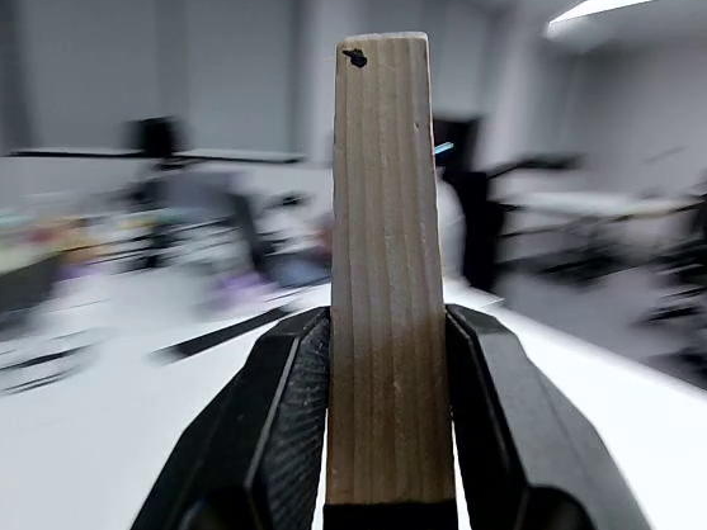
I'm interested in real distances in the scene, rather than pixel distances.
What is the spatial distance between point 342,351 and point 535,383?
0.145 ft

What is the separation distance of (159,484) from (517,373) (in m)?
0.056

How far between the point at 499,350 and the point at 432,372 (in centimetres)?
2.2

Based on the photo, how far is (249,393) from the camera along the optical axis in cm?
6.3

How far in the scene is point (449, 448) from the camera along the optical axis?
80mm

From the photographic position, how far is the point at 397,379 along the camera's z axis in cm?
8.6

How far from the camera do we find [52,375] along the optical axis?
0.578 metres

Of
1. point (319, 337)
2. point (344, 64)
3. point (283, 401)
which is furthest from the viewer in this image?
point (344, 64)

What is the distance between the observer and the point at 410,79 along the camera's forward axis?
0.114m

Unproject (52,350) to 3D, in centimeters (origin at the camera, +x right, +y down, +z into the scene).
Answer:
(-48.5, 14.0, 64.5)

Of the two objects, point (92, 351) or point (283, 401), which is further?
point (92, 351)

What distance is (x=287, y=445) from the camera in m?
0.060

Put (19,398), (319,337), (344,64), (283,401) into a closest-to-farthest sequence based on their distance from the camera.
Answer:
(283,401) → (319,337) → (344,64) → (19,398)

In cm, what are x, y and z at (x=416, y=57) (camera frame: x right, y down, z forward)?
(1.9, -6.1, 11.7)

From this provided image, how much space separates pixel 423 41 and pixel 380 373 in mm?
99

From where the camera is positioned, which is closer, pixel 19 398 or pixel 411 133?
pixel 411 133

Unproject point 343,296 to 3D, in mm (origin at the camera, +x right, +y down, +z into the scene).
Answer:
(-2, 8, 95)

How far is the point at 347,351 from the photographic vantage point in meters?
0.090

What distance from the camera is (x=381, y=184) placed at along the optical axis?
103 mm

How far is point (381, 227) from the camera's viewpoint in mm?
99

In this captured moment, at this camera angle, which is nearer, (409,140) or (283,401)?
(283,401)

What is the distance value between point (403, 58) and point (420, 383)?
93 mm

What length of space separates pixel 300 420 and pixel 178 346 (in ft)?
2.231
